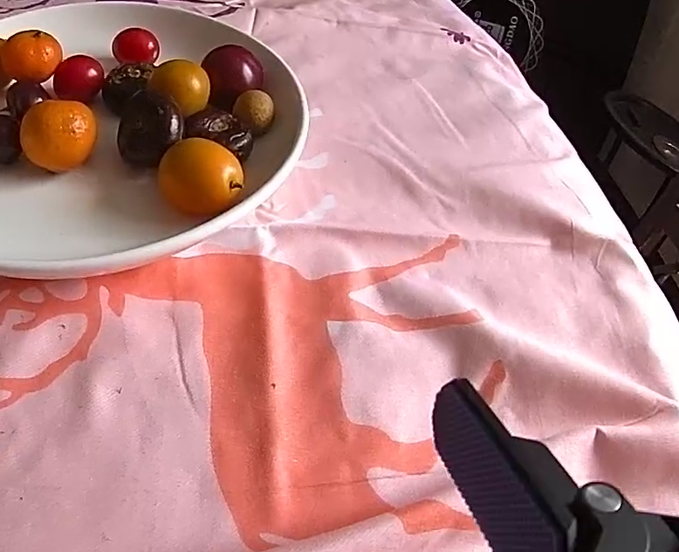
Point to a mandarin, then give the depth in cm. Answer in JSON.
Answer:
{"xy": [59, 136], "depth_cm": 22.6}

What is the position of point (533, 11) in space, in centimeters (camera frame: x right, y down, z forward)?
(53.3, -64.6, 120.0)

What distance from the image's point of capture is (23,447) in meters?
0.17

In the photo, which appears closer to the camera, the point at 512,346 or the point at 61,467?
the point at 61,467

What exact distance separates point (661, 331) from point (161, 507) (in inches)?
10.62

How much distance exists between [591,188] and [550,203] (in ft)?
0.18

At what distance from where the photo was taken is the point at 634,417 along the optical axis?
0.723 feet

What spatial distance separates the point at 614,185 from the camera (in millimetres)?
1367

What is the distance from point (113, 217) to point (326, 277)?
0.344 ft

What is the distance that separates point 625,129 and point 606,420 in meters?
1.15

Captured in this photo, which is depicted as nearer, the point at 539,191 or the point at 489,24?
the point at 539,191

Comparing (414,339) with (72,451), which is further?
(414,339)

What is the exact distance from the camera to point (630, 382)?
0.23 meters

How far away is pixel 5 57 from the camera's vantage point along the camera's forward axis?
0.825 ft

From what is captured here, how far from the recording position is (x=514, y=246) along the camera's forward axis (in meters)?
0.29

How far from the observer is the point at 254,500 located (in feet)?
0.58

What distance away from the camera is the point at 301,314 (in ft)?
0.76

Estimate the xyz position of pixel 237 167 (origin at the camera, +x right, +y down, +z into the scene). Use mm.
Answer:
(-45, -49, 237)
